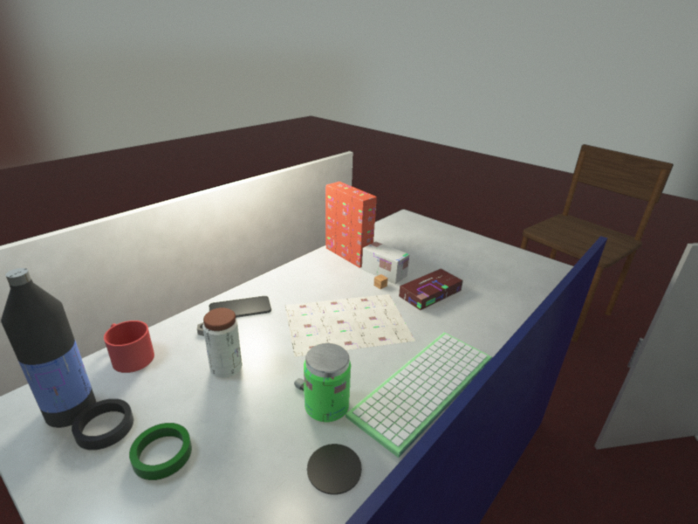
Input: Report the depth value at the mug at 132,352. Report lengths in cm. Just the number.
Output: 92.2
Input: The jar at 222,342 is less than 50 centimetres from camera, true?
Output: no
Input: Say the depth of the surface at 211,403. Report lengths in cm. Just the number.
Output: 87.6
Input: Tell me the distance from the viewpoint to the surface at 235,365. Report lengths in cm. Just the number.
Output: 92.9
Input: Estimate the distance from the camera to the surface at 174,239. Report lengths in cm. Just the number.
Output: 138.3
